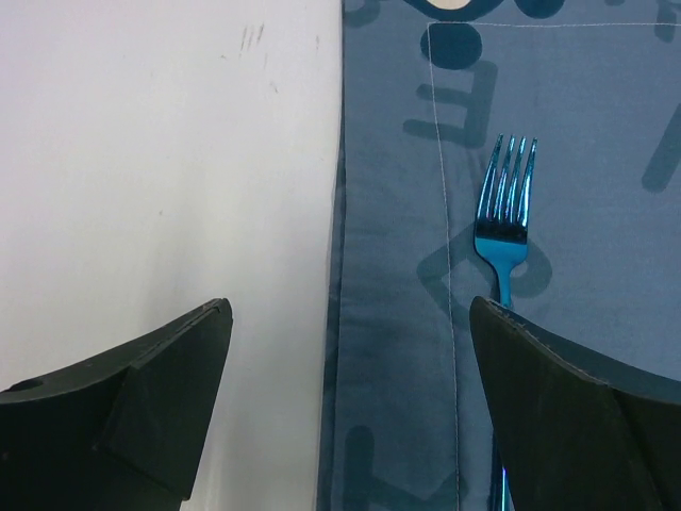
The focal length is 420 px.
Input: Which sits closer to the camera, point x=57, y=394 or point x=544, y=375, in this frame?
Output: point x=57, y=394
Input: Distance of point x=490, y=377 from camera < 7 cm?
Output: no
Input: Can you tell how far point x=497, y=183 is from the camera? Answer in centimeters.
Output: 19.4 cm
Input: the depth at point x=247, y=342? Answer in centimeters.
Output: 17.0 cm
